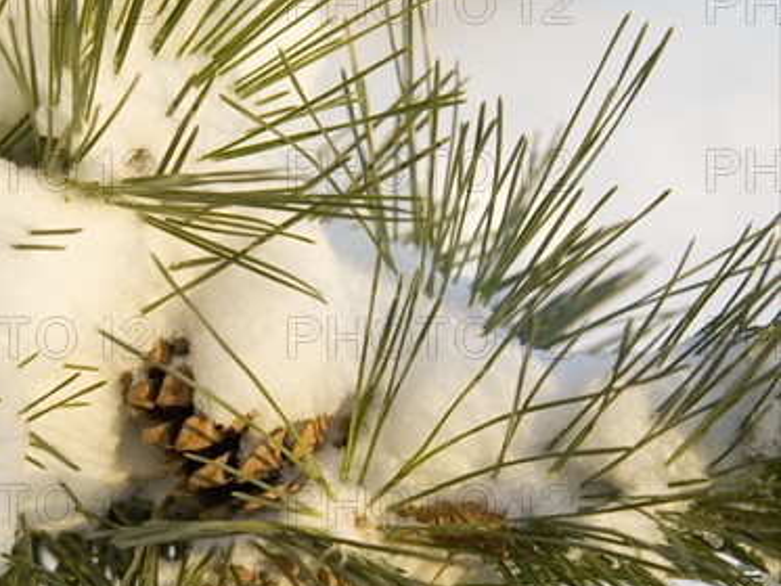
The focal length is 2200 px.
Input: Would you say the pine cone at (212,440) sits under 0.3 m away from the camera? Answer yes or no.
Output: No
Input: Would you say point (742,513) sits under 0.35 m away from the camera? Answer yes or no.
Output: No
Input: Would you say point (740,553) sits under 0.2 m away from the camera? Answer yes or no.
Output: No
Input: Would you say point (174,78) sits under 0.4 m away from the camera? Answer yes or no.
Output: No
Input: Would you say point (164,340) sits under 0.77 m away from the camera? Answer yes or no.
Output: Yes
